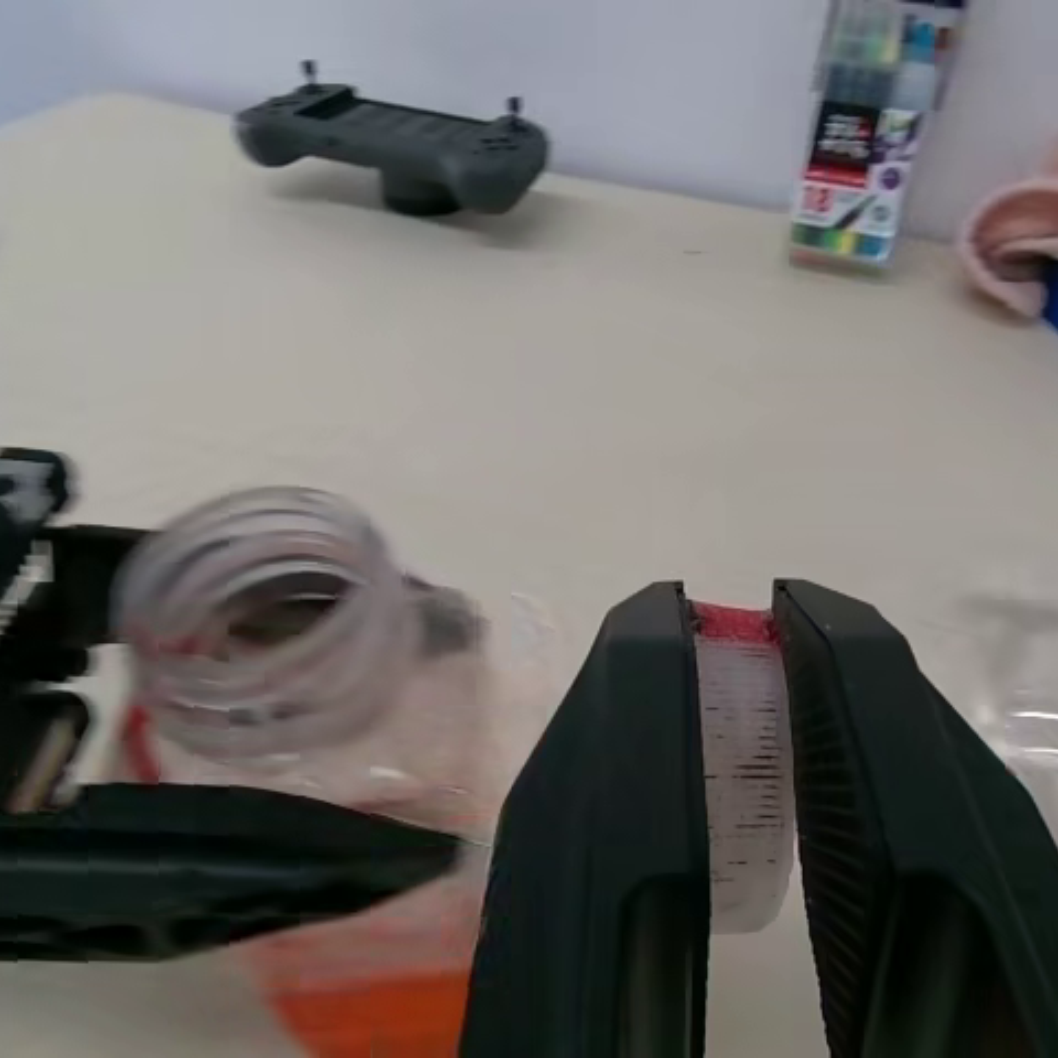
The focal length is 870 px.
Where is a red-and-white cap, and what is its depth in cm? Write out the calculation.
Pixel: (737, 750)
Opposite edges: (734, 610), (758, 929)
Span in the image = √((758 − 734)² + (929 − 610)²) = 320 px
Physical span ≈ 3.3 cm
Distance = focal length × physical span ÷ span in the image = 870 × 3.3 ÷ 320 = 9.0 cm
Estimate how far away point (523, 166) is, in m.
0.542
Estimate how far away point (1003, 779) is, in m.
0.066
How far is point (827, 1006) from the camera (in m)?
0.070
